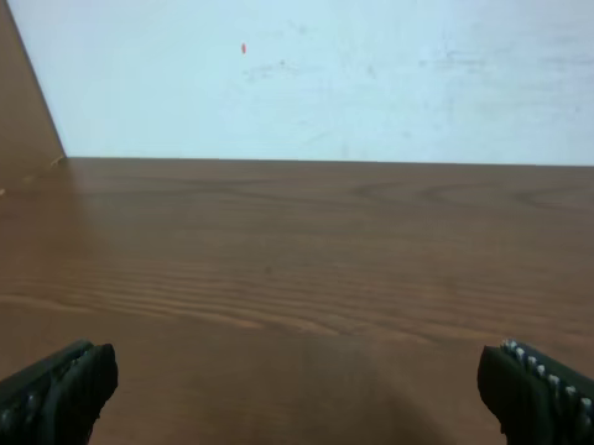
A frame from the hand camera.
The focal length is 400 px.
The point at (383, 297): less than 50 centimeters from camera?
yes
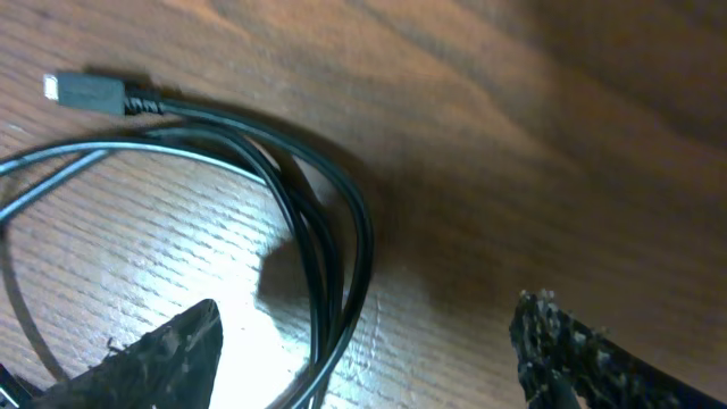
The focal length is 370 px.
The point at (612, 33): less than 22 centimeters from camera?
yes
